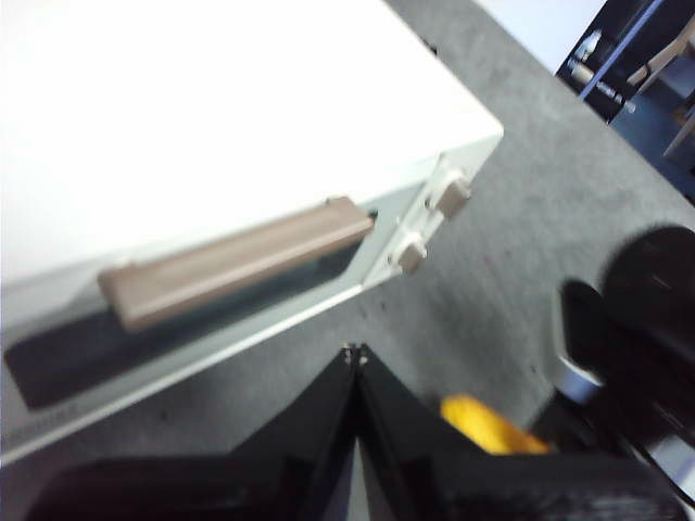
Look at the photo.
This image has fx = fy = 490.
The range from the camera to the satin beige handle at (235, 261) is 22.4 cm.
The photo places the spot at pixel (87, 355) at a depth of 25.7 cm.
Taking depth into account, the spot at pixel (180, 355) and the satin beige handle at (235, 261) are 13.4 cm apart.
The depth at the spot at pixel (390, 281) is 49.0 cm.
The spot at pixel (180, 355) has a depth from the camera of 32.5 cm.
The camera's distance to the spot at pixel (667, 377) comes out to 23.3 cm.
